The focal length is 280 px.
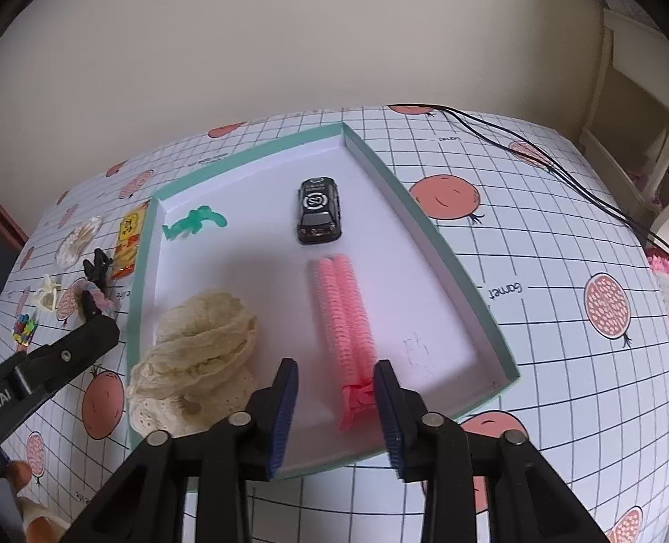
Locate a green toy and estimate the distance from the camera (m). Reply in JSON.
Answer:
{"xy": [195, 220], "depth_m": 0.241}

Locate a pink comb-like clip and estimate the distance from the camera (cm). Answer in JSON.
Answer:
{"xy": [346, 318], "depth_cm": 15.3}

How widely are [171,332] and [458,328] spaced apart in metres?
0.185

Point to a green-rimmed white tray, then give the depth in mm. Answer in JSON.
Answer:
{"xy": [441, 241], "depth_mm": 169}

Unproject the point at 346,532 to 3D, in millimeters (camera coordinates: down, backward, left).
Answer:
(142, -103, -7)

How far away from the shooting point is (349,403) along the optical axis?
126 mm

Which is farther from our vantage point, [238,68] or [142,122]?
[142,122]

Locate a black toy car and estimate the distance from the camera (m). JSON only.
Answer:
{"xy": [318, 209], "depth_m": 0.198}

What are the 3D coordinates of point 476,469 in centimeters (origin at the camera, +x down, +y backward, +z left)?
(5.6, -5.8, -4.2)

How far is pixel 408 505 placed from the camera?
0.358 feet

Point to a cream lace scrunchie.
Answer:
[200, 346]

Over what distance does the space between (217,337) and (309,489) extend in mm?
100

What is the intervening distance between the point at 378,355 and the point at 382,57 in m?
0.424

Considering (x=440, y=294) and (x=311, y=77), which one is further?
(x=311, y=77)

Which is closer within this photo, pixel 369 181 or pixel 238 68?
pixel 369 181

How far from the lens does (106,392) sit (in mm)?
166

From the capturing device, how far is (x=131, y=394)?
0.412ft

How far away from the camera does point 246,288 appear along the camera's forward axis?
20.2cm

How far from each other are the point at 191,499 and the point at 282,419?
0.425ft

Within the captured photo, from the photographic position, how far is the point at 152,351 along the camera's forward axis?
133 mm

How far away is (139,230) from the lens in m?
0.241

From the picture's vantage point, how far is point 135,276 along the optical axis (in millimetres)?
193
